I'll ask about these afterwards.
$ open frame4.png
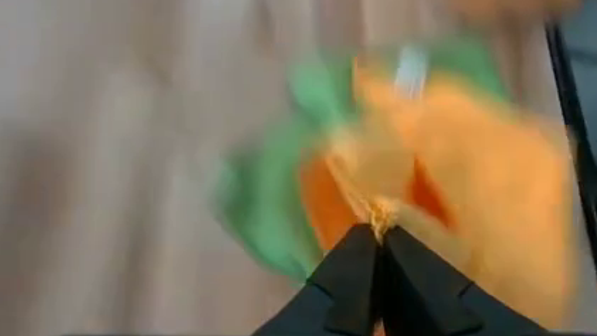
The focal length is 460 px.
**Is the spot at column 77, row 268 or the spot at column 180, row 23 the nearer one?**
spot at column 77, row 268

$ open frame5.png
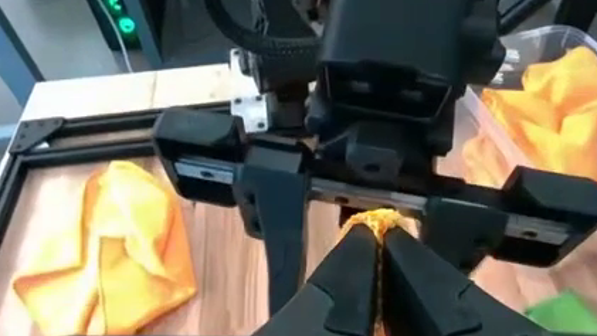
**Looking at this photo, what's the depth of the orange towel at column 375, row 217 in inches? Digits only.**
4.2

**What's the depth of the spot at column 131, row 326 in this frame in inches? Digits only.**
18.5

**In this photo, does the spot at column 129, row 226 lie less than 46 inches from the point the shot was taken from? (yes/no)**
yes

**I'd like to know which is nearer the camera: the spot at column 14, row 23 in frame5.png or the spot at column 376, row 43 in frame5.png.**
spot at column 376, row 43 in frame5.png

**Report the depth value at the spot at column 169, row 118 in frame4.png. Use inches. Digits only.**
11.4

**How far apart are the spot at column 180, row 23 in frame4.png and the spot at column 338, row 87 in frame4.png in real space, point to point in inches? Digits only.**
4.6

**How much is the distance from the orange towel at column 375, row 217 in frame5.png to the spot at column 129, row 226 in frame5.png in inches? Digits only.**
18.9

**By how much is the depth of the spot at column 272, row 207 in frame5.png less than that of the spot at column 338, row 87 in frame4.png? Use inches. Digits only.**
4.5

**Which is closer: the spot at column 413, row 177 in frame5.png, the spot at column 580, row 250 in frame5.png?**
spot at column 413, row 177 in frame5.png

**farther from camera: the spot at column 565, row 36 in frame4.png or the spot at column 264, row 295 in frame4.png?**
spot at column 565, row 36 in frame4.png

